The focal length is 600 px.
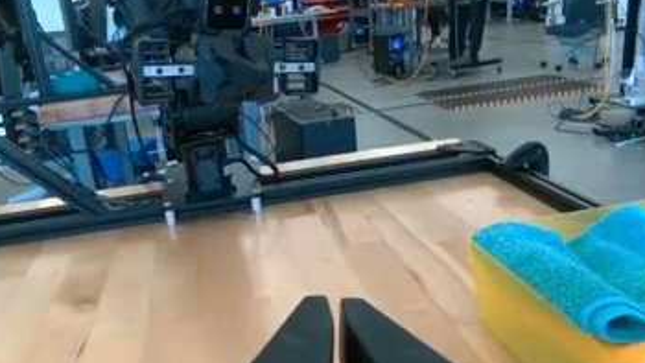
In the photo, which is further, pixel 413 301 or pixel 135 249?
pixel 135 249

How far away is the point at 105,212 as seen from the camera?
727 millimetres

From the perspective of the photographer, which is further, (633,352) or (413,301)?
(413,301)

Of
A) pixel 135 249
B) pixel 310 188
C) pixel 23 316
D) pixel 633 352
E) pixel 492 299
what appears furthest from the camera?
pixel 310 188

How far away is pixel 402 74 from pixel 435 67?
269 mm

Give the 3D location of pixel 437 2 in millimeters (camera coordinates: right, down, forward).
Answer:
(876, -1365, 4813)

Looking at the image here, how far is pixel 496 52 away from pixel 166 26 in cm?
473.4

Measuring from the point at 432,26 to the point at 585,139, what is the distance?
1783 millimetres

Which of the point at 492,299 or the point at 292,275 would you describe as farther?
the point at 292,275

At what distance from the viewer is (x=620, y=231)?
437mm

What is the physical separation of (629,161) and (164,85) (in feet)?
9.946

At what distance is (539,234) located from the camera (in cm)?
42.2

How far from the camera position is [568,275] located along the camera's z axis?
348 mm

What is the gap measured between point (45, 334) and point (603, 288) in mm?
424

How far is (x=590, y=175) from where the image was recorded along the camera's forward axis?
293.8 centimetres

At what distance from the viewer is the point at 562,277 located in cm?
34.9

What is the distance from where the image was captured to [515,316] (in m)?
0.401

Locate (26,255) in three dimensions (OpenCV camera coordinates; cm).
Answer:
(-34.2, 8.5, 66.5)

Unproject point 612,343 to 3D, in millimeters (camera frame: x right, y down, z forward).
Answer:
(144, 81, 301)

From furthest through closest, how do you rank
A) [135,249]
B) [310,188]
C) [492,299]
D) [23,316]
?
[310,188] > [135,249] > [23,316] > [492,299]

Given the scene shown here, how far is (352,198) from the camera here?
0.746 meters

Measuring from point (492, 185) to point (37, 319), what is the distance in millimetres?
535

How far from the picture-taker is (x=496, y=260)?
41.4 cm
